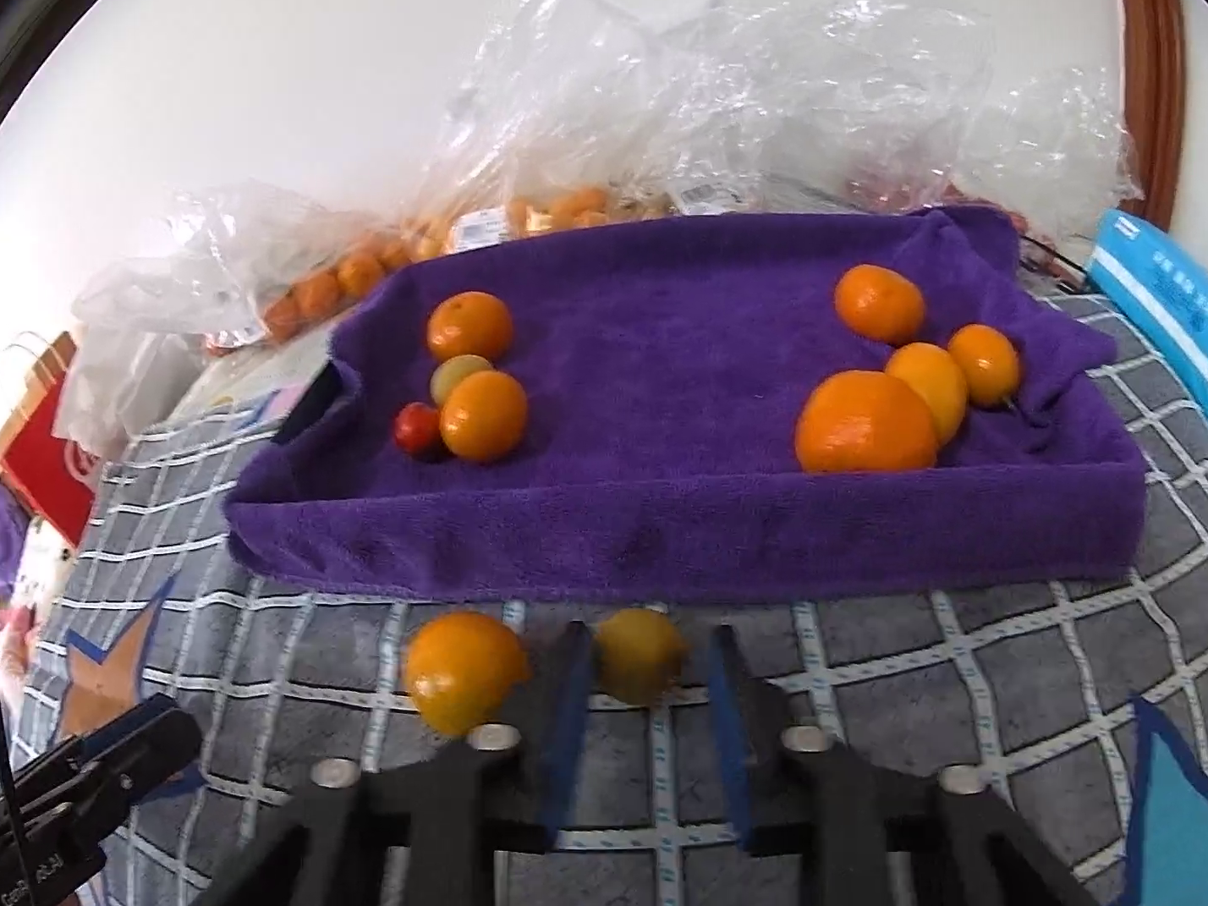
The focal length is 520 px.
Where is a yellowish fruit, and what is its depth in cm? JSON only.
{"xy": [642, 650], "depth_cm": 11.8}
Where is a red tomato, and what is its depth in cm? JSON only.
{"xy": [417, 422], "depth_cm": 18.3}
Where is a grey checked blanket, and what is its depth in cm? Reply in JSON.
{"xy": [1018, 681], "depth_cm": 11.1}
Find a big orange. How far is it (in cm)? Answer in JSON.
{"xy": [863, 418], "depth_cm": 13.2}
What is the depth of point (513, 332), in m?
0.253
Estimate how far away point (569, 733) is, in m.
0.083
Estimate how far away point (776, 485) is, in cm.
12.3
